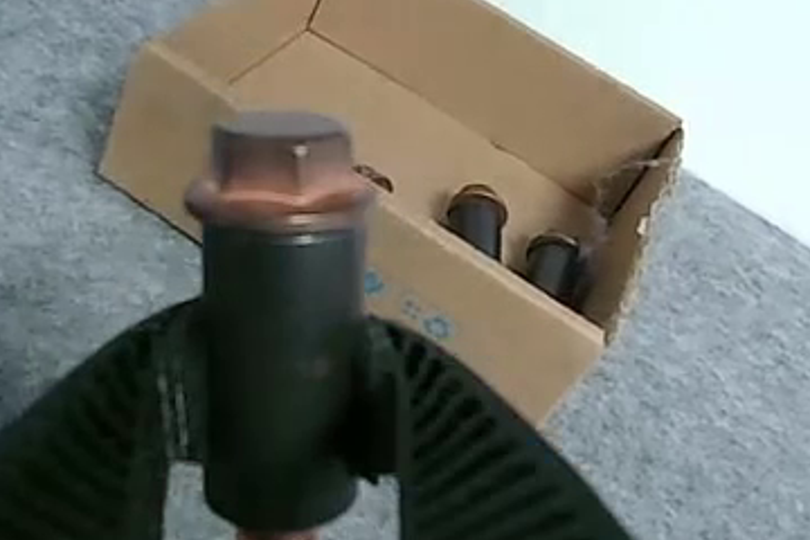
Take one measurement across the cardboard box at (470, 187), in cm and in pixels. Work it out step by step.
Real size ≈ 15.3 cm
Opposite edges: (178, 30), (635, 277)
Apparent size = √((635 - 178)² + (277 - 30)²) = 519 px
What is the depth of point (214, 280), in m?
0.113
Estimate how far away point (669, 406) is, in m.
0.329
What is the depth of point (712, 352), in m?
0.361
